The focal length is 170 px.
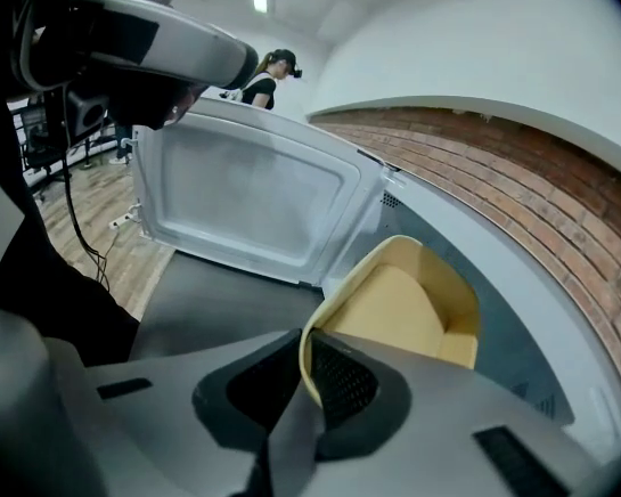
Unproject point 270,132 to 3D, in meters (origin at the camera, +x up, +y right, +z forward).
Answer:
(0.133, -0.046, 0.172)

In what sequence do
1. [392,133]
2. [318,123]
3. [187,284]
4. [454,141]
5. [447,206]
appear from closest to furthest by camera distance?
[447,206] → [187,284] → [454,141] → [392,133] → [318,123]

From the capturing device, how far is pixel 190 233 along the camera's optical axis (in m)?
0.244

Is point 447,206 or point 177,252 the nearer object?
point 447,206

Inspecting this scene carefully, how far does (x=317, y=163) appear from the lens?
0.638 ft

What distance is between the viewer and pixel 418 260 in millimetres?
159

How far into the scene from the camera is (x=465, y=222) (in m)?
0.106

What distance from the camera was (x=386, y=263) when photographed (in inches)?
6.51

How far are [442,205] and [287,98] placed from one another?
4016mm

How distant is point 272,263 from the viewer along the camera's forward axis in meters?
0.283

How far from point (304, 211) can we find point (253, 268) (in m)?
0.133

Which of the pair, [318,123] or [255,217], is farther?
[318,123]

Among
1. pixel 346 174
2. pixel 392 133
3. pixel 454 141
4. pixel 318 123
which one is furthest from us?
pixel 318 123

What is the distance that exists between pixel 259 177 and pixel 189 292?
19.5 centimetres

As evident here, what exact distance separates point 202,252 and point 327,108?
7.528 ft

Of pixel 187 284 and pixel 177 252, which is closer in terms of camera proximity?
pixel 187 284

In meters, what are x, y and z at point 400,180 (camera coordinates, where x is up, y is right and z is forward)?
(0.079, 0.105, 0.180)

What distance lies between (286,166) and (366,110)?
1.547m

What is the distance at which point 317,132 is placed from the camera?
173 mm

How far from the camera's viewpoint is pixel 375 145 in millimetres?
1034

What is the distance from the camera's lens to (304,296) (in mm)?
301

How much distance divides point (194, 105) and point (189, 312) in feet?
0.870

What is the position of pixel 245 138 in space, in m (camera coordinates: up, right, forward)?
(0.129, -0.076, 0.174)
